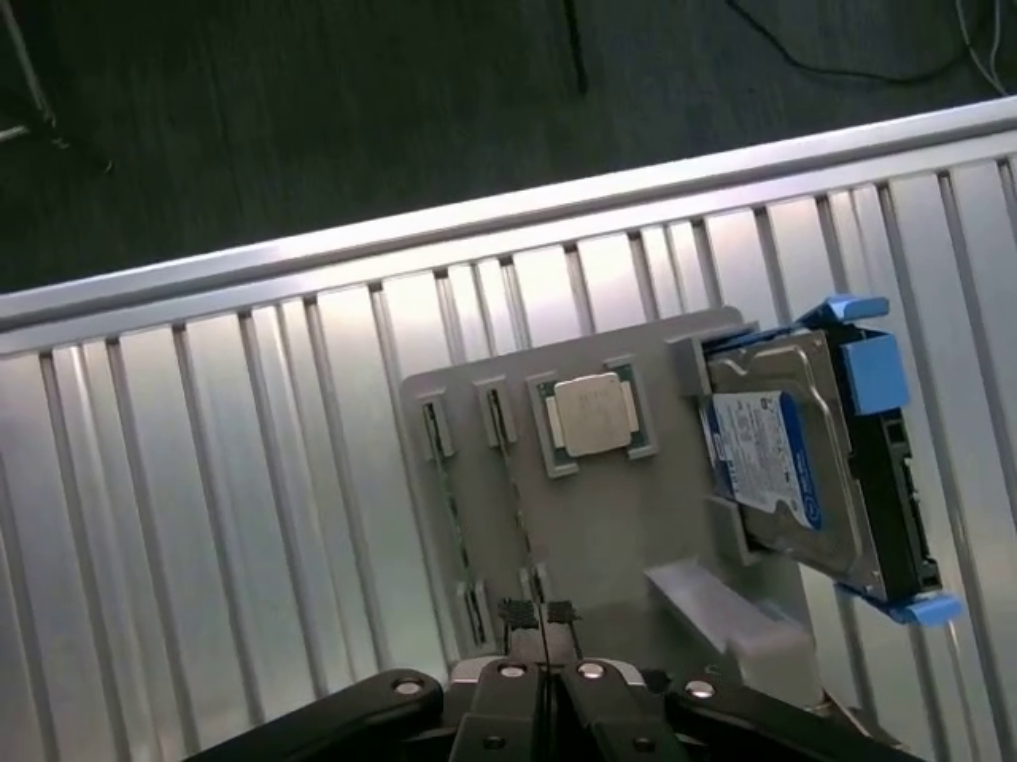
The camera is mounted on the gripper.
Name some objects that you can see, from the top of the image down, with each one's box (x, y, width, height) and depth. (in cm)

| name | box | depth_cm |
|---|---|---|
| gray plastic tray | [402, 308, 405, 359] | 36.4 |
| CPU processor | [702, 325, 239, 278] | 24.8 |

